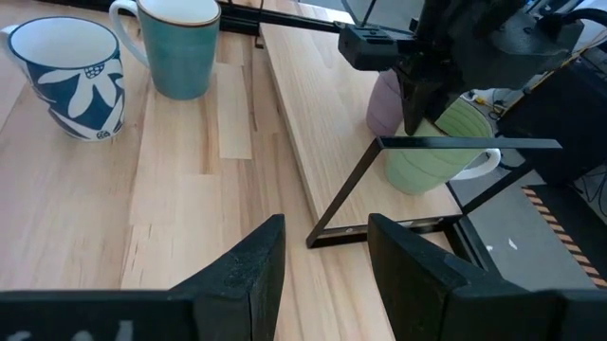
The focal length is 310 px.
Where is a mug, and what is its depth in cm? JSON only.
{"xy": [62, 47], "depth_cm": 31.2}
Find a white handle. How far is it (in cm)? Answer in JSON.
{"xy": [475, 171], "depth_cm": 35.6}
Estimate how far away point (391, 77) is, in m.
0.368
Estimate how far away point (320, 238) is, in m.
0.335
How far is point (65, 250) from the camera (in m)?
0.278
